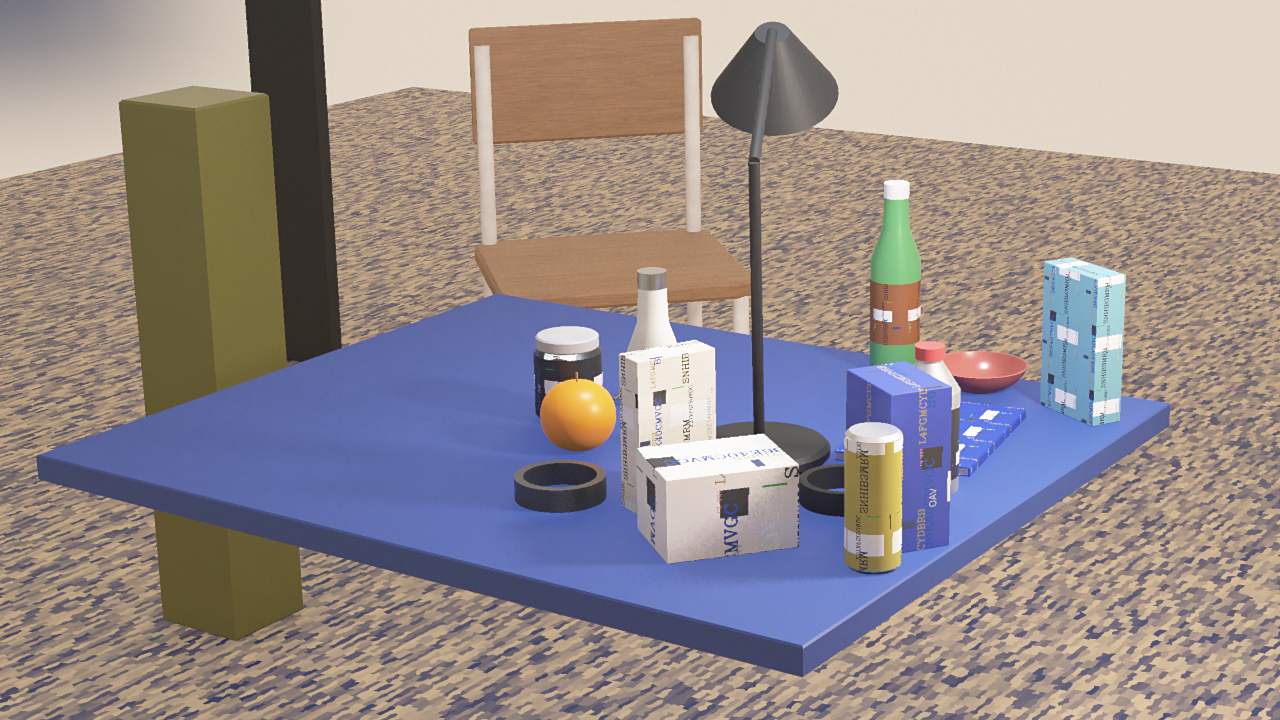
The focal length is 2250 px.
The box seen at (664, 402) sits 2.23 m from the camera.
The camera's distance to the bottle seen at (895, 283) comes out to 2.65 m.
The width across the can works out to 0.05 m.
